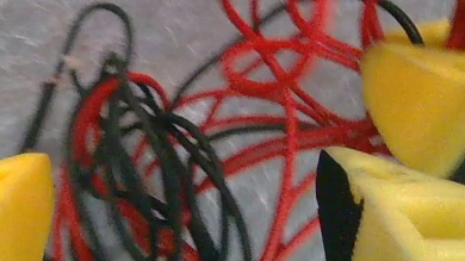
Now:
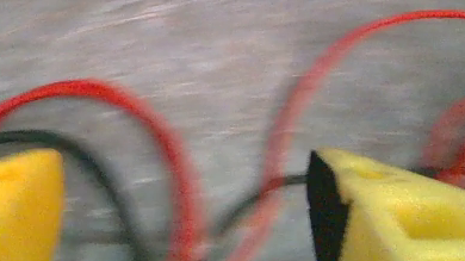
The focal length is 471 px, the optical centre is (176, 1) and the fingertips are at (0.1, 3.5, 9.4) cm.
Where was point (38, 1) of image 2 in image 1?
out of view
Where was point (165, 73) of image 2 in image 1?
[0, 50]
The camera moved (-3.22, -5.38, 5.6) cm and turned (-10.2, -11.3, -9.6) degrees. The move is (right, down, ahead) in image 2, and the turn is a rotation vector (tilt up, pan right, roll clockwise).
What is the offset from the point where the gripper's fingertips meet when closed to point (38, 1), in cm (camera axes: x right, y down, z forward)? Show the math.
In image 1: out of view, so can't triangulate
Depth: about 16.6 cm
Right of the camera = (x - centre x) * depth / focal length = (38 - 176) * 16.6 / 471 = -4.9 cm
Down from the camera = (y - centre y) * depth / focal length = (1 - 1) * 16.6 / 471 = 0.0 cm
From the fingertips = (right, down, depth) - fingertips = (-4.9, 0.0, 16.6) - (0.1, 3.5, 9.4) = (-5.0, -3.5, 7.2) cm
Would the fingertips close on that exact spot? no
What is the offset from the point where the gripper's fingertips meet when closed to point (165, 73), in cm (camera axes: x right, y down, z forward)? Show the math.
In image 1: (0, 50)
Lens distortion: small
Corrected for the turn = (0, 50) rotated by (10.2, 11.3, 9.6) degrees = (101, -55)
Shift in y = -55 - 73 = -128 px
Pixels from centre = -55 - 1 = -56 px
Depth = (focal length * move down - pixels from centre * move ahead) / shift = (471 * (-5.38) - (-56) * 5.6) / (-128) = (-2533.98 - (-313.6)) / (-128) = -2220.38 / (-128) = 17.3 cm
Right of the camera = (x - centre x) * depth / focal length = (165 - 176) * 17.3 / 471 = -0.4 cm
Down from the camera = (y - centre y) * depth / focal length = (73 - 1) * 17.3 / 471 = 2.6 cm
From the fingertips = (right, down, depth) - fingertips = (-0.4, 2.6, 17.3) - (0.1, 3.5, 9.4) = (-0.5, -0.9, 7.9) cm
Would the fingertips close on that exact spot? no
